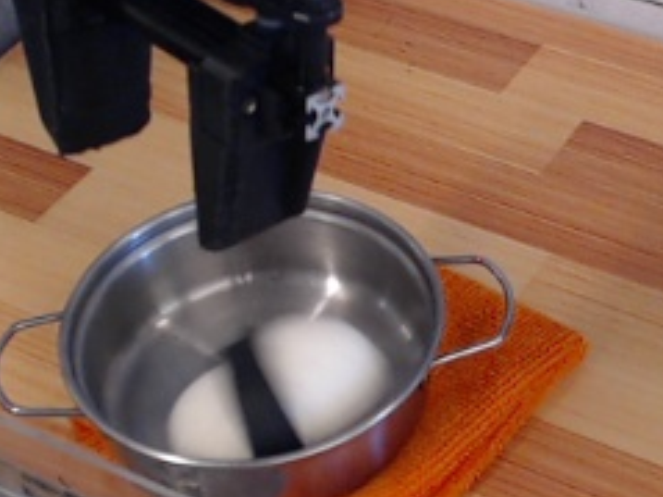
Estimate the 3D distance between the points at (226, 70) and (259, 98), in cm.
0.9
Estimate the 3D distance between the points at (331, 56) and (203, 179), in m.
0.04
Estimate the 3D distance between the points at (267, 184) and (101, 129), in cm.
5.7
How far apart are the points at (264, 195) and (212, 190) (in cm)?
1.8
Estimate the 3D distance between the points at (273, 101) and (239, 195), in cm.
2.3
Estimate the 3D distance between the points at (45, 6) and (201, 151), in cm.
5.5
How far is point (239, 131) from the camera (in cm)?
34.0
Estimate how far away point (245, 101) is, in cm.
33.7
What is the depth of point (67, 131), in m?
0.39
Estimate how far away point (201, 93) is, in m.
0.34
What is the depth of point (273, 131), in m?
0.35
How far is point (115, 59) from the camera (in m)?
0.39
